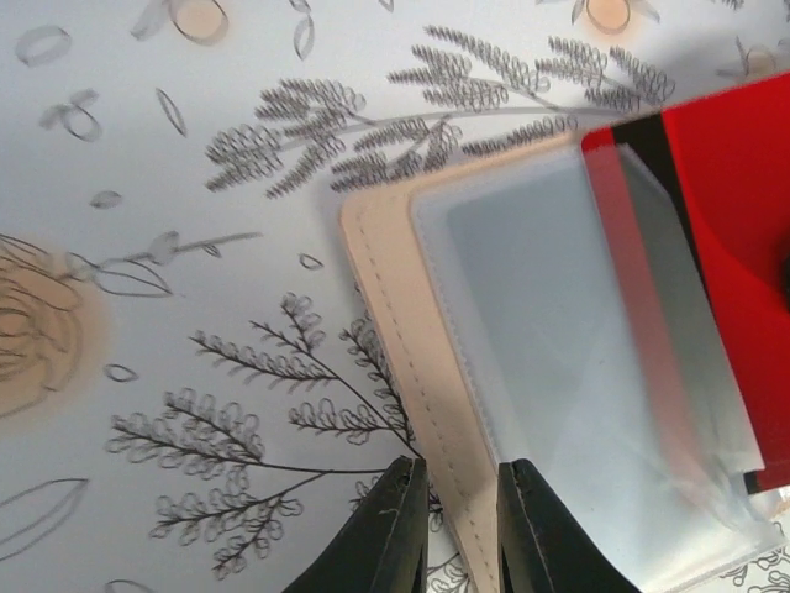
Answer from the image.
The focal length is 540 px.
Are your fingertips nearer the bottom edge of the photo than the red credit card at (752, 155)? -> Yes
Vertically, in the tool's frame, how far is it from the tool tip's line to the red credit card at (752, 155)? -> 5.1 cm up
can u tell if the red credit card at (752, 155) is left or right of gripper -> Right
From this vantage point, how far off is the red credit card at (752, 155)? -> 11.0 cm
